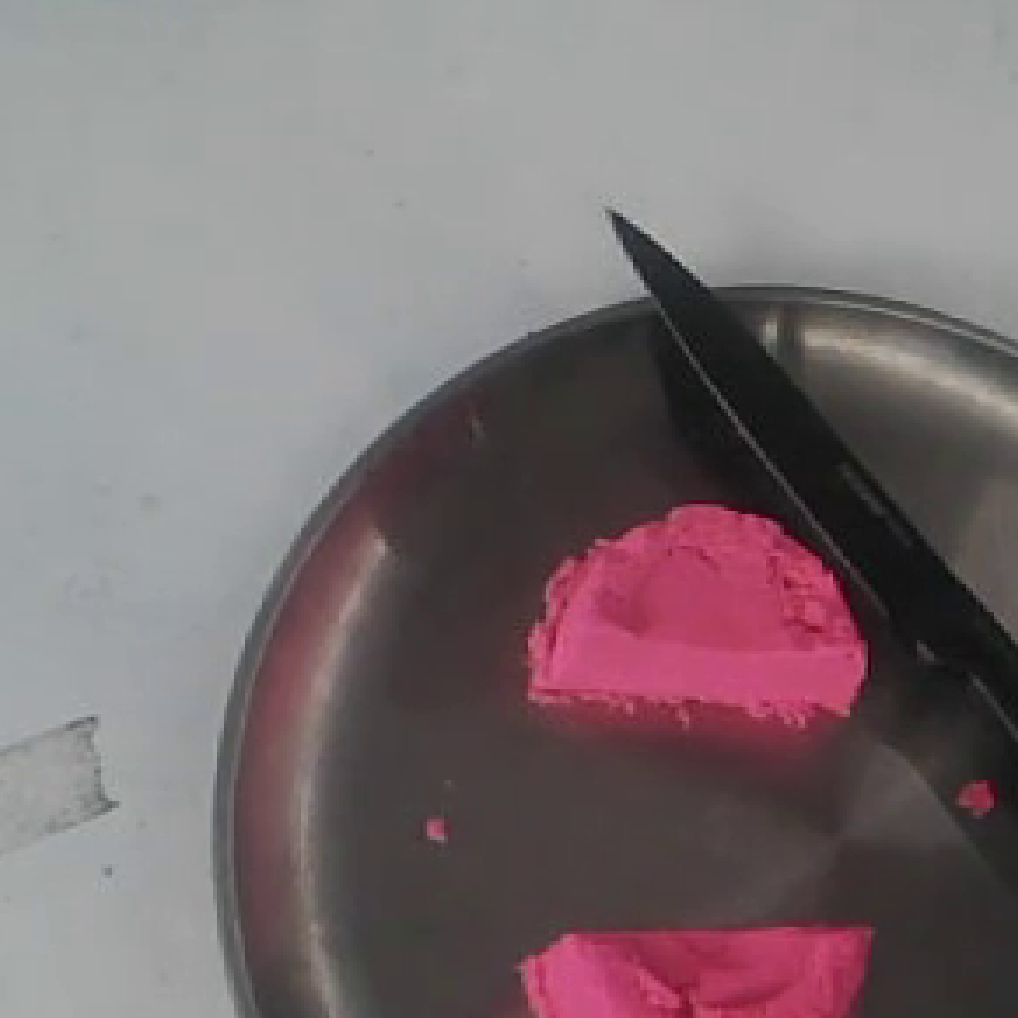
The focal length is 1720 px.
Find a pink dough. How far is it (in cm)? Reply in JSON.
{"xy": [606, 991], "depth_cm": 32.3}
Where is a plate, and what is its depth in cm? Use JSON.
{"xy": [418, 823], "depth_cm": 35.4}
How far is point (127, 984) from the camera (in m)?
0.332
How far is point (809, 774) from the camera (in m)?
0.380
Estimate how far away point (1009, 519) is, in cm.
41.3
